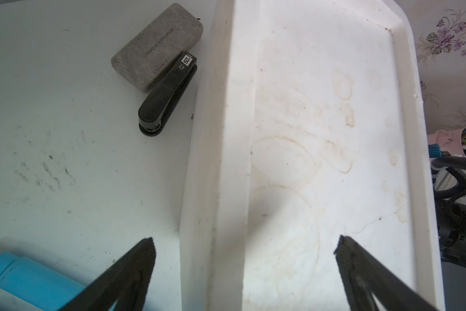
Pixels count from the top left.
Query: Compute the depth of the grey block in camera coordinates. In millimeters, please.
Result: The grey block sits 309 millimeters from the camera.
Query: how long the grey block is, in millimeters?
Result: Judging from the image, the grey block is about 161 millimeters long.
